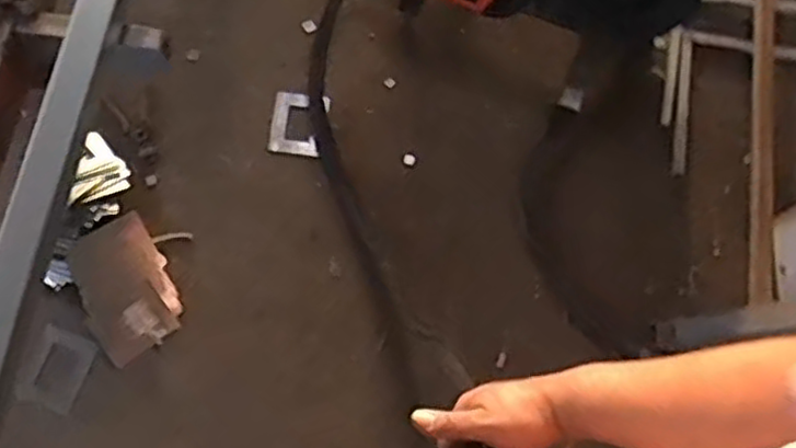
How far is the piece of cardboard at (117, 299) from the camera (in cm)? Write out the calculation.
Opposite edges: (91, 231), (156, 347)
Actual size ≈ 26.6 cm
Apparent size = sqrt((156 - 91)^2 + (347 - 231)^2) = 133 px
Focal length ≈ 780 px
Depth = focal length * actual size / apparent size = 780 * 26.6 / 133 = 156.0 cm
